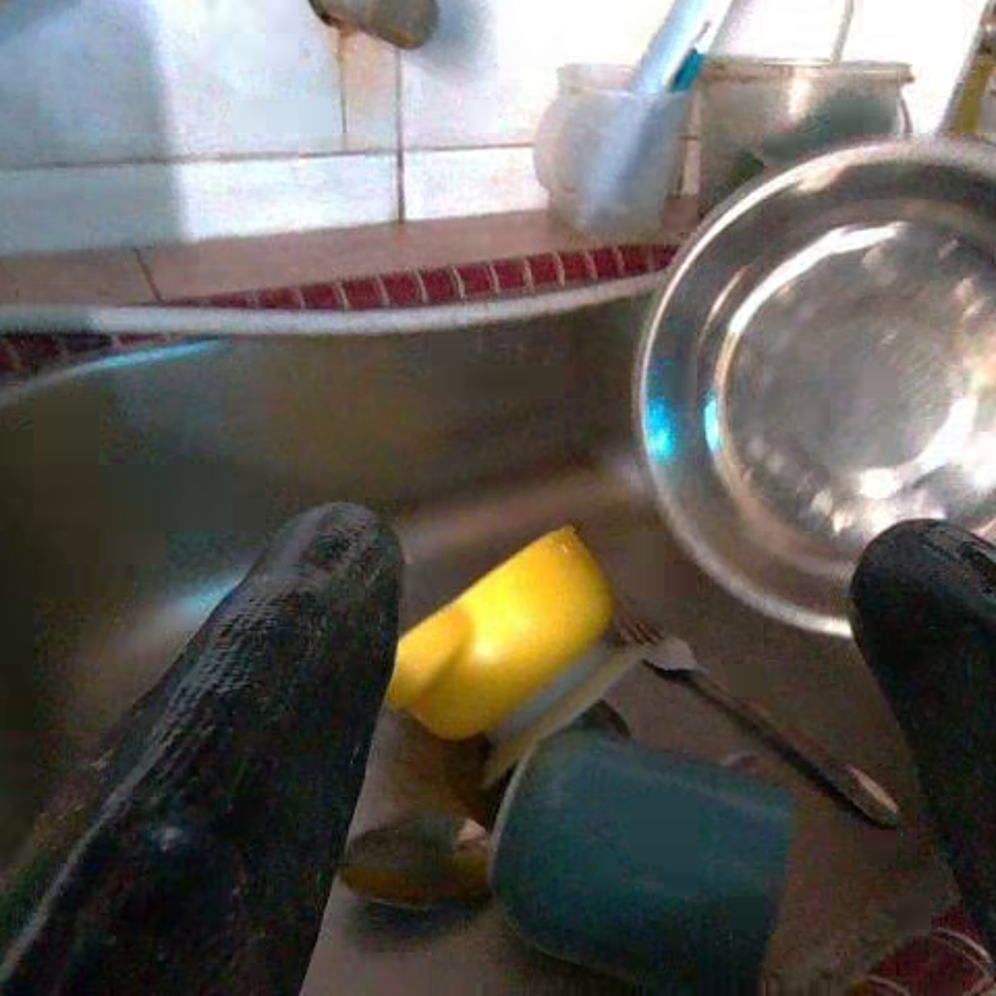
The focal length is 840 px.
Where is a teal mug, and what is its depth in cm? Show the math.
Position in the image: (648, 862)
Endpoints: (501, 809), (778, 916)
Apparent size = √((778 - 501)² + (916 - 809)²) = 297 px
Physical size ≈ 9.6 cm
Depth = focal length · physical size / apparent size = 840 · 9.6 / 297 = 27.2 cm
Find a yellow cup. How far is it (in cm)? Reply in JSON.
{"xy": [505, 633], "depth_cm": 32.2}
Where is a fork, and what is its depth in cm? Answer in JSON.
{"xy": [750, 718], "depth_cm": 40.4}
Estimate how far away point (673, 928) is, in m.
0.26
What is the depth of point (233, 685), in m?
0.07
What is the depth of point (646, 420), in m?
0.28
